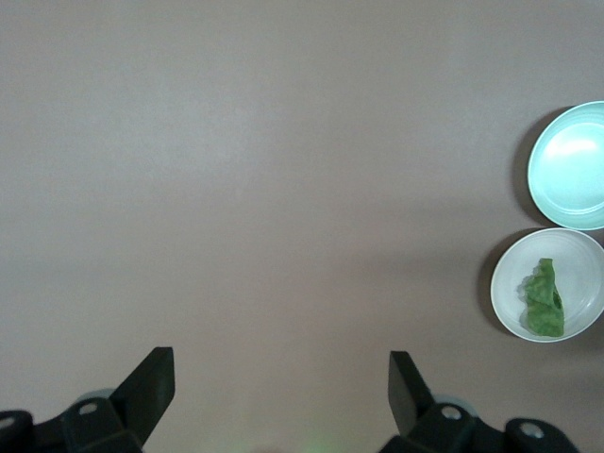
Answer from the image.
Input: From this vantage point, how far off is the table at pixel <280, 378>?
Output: 26.2 inches.
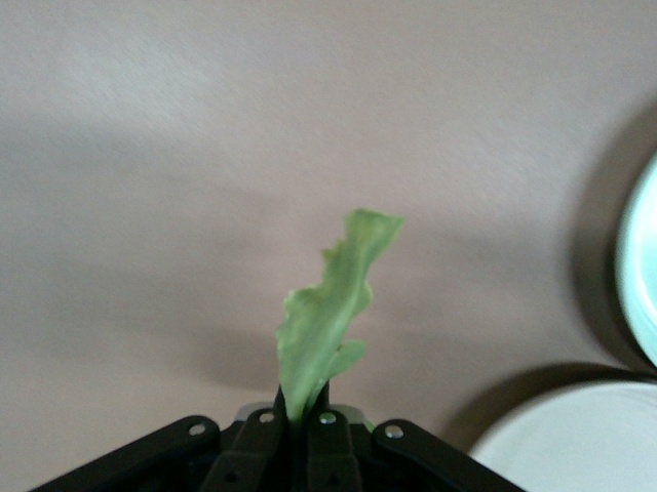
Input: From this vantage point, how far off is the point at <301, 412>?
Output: 5.0 inches.
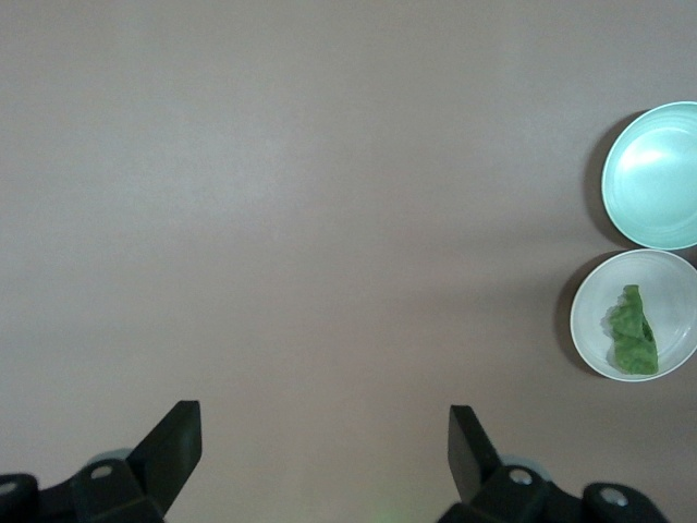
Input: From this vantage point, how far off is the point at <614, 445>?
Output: 26.0 inches.
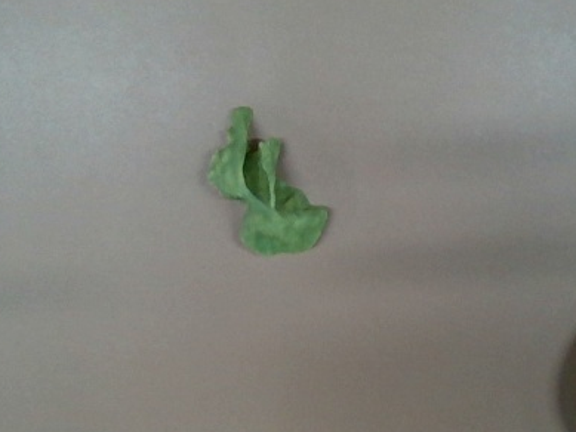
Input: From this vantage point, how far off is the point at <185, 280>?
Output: 19.9 inches.
